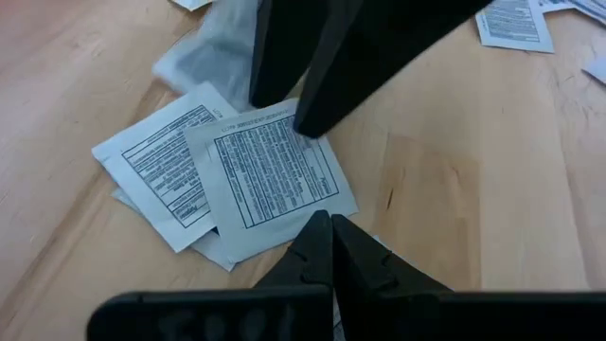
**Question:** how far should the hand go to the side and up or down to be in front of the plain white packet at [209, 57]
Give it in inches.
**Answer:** 2 inches to the left, 2 inches up

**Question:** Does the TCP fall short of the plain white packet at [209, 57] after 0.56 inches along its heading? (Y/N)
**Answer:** Y

